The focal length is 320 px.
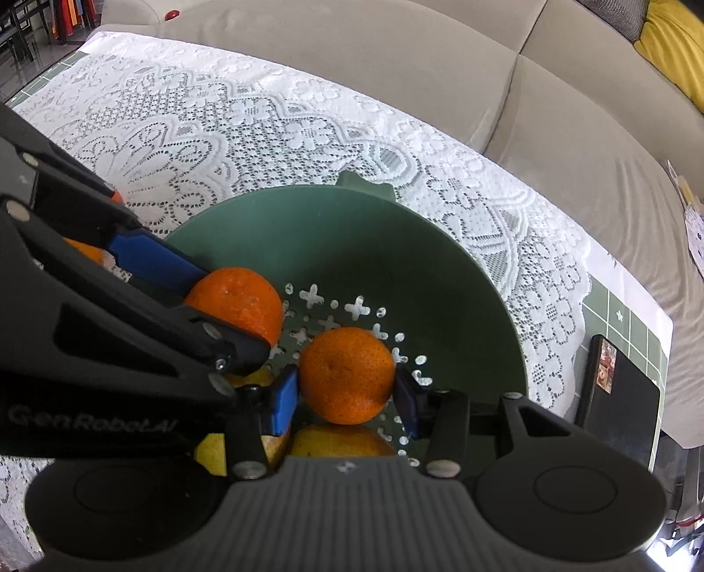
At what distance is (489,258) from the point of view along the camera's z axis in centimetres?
27.3

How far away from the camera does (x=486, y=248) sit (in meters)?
0.277

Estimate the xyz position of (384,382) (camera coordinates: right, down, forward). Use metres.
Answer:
(0.016, 0.035, 0.132)

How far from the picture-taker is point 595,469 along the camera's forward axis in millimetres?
45

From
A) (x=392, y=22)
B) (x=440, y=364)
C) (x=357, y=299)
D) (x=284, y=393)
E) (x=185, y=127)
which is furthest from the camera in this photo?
(x=392, y=22)

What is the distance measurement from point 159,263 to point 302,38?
0.494m

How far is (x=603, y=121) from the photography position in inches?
20.35

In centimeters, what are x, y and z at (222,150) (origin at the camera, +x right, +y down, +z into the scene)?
(-11.6, -13.7, 27.4)

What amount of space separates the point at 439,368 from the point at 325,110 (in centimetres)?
29.1

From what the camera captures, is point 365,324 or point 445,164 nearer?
point 365,324

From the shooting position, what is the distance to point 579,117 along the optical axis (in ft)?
1.560

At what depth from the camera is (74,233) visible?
8.9 cm

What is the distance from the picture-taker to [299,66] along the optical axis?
374 mm

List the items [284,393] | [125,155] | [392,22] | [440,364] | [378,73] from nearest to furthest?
1. [284,393]
2. [440,364]
3. [125,155]
4. [378,73]
5. [392,22]

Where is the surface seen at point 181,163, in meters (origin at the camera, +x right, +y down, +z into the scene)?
(-0.154, -0.124, 0.261)

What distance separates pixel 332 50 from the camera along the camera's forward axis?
40.2 centimetres

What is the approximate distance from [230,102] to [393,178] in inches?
8.07

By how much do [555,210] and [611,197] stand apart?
18.3 centimetres

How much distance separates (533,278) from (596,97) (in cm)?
85.3

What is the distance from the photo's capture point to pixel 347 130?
312 millimetres

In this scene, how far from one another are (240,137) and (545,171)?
0.391 metres

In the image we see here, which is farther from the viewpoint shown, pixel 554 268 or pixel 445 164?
pixel 445 164

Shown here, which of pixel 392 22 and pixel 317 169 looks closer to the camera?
pixel 317 169
